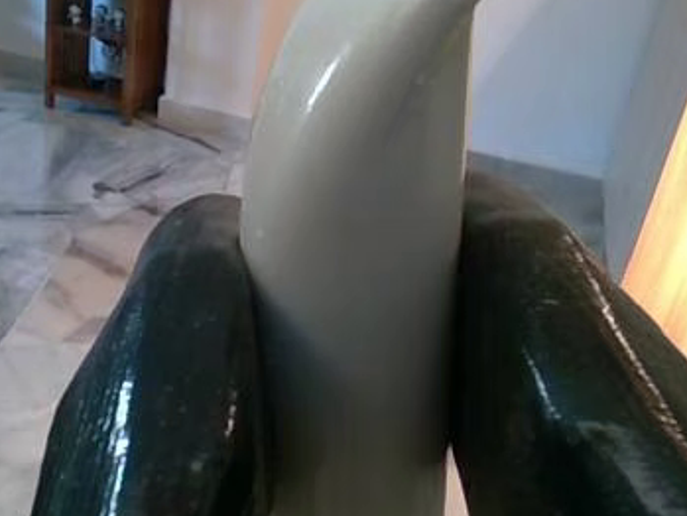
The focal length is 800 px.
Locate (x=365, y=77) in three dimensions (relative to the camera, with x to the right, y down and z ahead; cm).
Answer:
(0.2, -1.4, 6.3)

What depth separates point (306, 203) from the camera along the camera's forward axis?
0.067 meters

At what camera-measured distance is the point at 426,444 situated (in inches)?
3.19

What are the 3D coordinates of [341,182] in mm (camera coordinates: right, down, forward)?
(0, -6, 66)

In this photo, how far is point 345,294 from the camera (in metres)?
0.069

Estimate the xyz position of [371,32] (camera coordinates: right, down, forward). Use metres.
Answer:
(0.002, -0.018, 0.062)

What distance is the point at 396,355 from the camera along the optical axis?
0.073 metres

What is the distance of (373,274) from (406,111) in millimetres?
14

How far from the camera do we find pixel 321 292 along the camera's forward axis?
0.070 metres

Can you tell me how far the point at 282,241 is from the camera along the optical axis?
7.0cm

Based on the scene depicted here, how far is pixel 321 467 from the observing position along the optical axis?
0.256ft

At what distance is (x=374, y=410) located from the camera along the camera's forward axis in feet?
0.246

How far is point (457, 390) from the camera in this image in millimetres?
78
